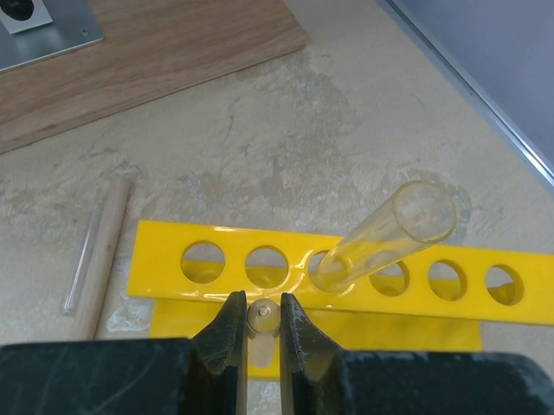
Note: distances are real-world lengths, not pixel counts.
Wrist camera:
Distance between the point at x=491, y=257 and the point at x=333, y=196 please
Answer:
5.2 inches
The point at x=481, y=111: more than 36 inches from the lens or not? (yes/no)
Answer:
No
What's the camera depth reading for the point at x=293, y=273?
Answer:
7.4 inches
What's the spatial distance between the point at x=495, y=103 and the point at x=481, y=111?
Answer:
1.0 inches
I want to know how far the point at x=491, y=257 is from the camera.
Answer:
8.0 inches
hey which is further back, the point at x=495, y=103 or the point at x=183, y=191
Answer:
The point at x=495, y=103
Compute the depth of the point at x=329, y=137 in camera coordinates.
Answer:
13.0 inches
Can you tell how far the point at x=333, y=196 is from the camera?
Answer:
12.1 inches
